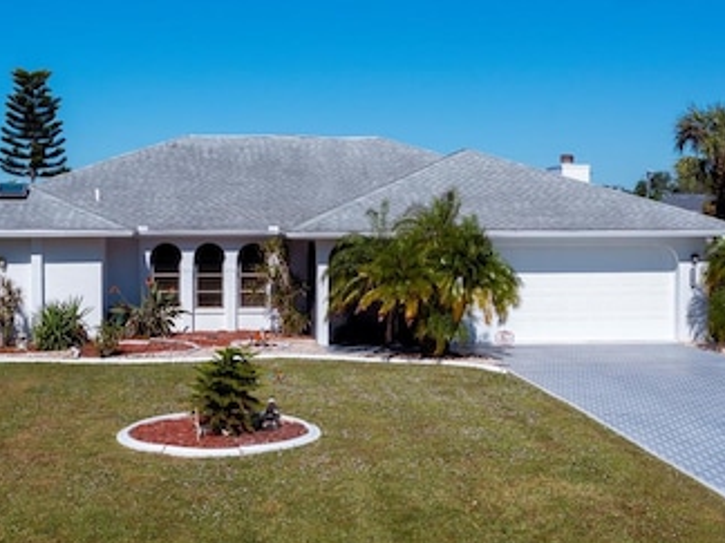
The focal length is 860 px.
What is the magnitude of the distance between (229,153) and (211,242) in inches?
208

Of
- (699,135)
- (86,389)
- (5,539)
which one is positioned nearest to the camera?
(5,539)

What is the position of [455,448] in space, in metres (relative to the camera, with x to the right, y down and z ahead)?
(1.12, 2.16, 10.64)

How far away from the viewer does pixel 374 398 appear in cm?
1334

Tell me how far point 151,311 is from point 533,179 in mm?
9689

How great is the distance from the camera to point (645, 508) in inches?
343

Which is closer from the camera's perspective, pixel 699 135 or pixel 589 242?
pixel 589 242

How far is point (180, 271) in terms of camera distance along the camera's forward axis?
20.2m

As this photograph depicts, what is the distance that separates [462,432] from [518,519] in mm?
3083

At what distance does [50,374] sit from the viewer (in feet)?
49.4

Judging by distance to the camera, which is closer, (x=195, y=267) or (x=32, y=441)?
(x=32, y=441)

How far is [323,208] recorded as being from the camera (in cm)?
2187

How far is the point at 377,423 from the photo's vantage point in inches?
463

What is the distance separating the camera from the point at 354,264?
1692 cm

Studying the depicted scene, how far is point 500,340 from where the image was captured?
19.6m

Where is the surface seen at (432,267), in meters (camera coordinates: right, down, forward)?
(1.26, -0.08, 15.87)

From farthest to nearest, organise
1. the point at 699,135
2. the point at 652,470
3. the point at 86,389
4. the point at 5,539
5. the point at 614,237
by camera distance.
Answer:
the point at 699,135
the point at 614,237
the point at 86,389
the point at 652,470
the point at 5,539

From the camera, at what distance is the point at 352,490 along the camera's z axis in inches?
351

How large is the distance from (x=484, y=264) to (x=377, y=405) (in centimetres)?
436

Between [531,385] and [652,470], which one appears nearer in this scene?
[652,470]

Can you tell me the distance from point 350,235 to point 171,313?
16.1ft

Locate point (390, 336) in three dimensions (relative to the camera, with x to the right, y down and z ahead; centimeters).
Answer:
(58, 138, 1849)

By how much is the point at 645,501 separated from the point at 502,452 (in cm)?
197
